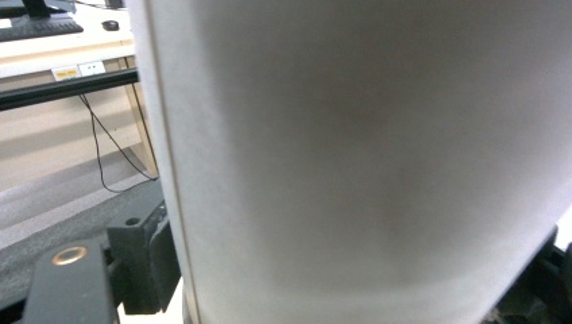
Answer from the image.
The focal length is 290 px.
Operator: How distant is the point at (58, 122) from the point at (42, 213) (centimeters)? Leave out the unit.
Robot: 49.5
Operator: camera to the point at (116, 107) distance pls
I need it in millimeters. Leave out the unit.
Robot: 1263
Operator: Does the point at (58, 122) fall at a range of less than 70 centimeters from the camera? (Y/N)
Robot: N
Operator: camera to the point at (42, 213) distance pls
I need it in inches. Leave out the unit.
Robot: 52.7
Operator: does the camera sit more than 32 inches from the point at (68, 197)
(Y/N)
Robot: Y
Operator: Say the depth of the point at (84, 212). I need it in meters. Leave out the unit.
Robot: 1.360
